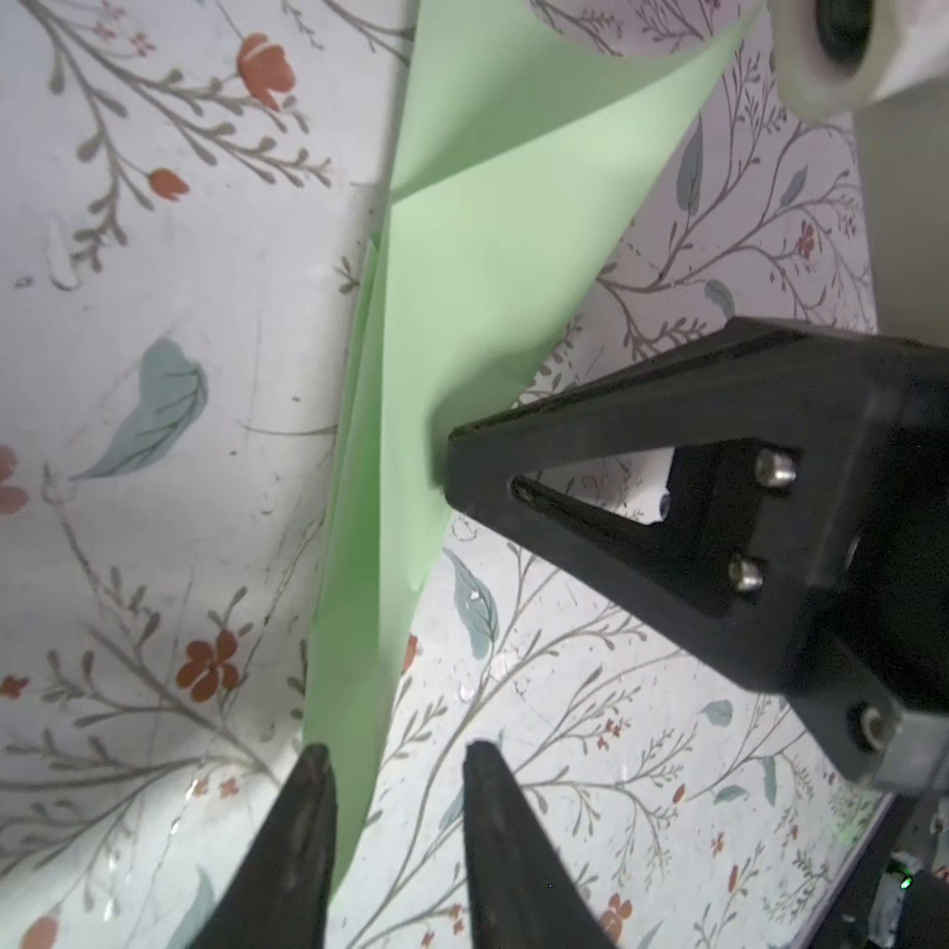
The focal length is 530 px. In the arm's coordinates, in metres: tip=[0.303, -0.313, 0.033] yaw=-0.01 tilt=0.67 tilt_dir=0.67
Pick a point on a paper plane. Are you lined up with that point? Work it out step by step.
Paper plane: at (455, 287)
Where the gripper would land if lowered straight down: (345, 719)
Offset right in the image ≈ 0.034 m
Offset up in the image ≈ 0.090 m
Image right, in the arm's axes = (cos(yaw), sin(yaw)) = (cos(-0.01), sin(-0.01)) = (1.000, -0.010)
Image up, in the arm's axes = (-sin(yaw), cos(yaw)) = (0.010, 1.000)
Move = offset right · image right + offset up · image up = 0.034 · (1.000, -0.010) + 0.090 · (0.010, 1.000) = (0.035, 0.090) m
New position = tip + move = (0.303, -0.313) + (0.035, 0.090) = (0.338, -0.223) m
Length of the move = √(0.035² + 0.090²) = 0.097 m
Lined up (within 0.02 m)? 0.097 ≥ 0.02, so no
